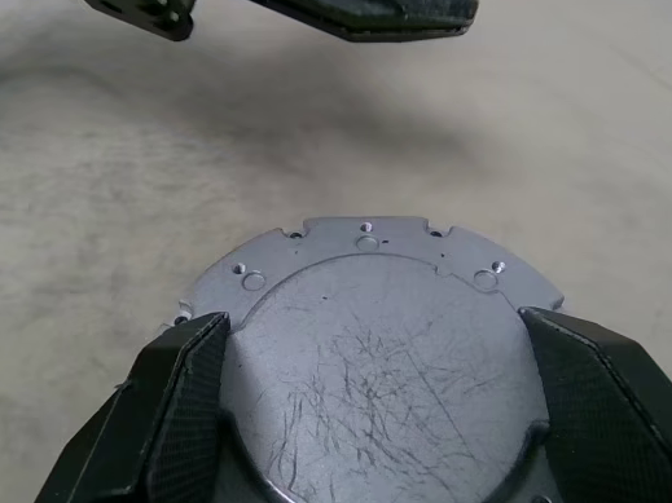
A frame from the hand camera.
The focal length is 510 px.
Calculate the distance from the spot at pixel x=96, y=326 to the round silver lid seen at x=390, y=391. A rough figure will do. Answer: 0.08 m
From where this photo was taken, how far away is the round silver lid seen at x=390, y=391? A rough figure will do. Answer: 0.09 m
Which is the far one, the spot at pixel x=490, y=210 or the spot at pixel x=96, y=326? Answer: the spot at pixel x=490, y=210
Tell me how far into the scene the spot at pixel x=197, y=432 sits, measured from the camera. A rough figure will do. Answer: 0.08 m
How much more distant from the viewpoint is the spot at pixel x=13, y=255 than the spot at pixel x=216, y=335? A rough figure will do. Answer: 0.04 m
